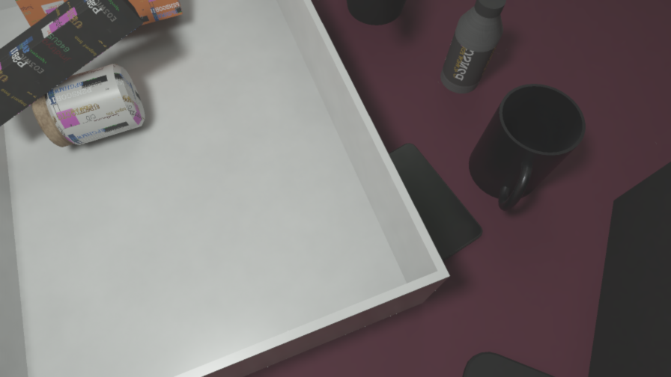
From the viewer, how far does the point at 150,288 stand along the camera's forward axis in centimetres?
47.1

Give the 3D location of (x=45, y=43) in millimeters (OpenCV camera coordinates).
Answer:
(-290, -145, 443)

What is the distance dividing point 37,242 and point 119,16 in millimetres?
263

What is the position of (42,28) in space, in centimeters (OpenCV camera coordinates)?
(-29.7, -16.3, 45.0)

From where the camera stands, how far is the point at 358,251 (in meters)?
0.490

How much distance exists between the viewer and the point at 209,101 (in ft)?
1.879

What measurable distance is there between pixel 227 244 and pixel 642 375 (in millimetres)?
387

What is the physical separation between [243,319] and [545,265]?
0.332 m

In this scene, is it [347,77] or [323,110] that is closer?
[347,77]

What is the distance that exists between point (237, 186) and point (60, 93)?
21.4 centimetres

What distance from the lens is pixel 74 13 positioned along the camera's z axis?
443 mm

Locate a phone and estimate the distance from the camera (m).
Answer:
(435, 203), 0.510 m

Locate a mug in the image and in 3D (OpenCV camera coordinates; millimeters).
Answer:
[536,129], at (232, -68, 511)

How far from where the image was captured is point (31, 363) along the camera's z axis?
439 mm

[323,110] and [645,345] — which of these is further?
[323,110]

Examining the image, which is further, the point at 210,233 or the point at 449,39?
the point at 449,39

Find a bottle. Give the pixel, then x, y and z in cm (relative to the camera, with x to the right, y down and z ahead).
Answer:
(472, 46), at (15.7, -16.3, 50.7)

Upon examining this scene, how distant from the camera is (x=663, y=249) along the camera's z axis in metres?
0.333

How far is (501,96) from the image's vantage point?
58.3cm

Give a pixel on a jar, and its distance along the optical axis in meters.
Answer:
[90, 107], 0.488 meters

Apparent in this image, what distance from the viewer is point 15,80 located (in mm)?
453
